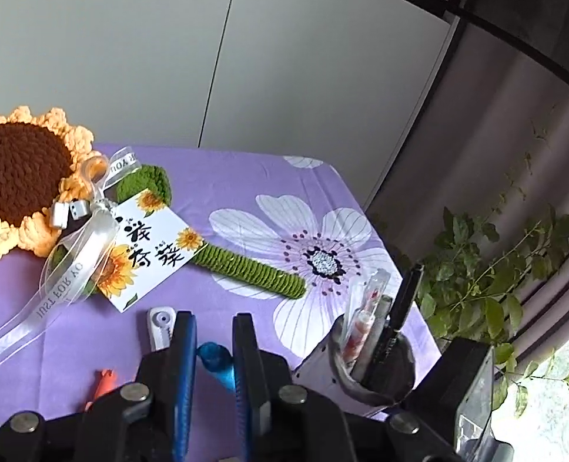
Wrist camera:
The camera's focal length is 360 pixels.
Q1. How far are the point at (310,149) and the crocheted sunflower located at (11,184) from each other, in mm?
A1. 698mm

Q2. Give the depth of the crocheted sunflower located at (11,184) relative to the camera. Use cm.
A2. 26.5cm

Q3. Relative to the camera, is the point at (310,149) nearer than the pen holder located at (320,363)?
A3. No

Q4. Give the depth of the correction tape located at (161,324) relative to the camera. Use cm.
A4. 28.1cm

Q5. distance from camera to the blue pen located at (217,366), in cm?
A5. 11.9cm

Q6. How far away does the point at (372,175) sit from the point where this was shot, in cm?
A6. 101.4cm

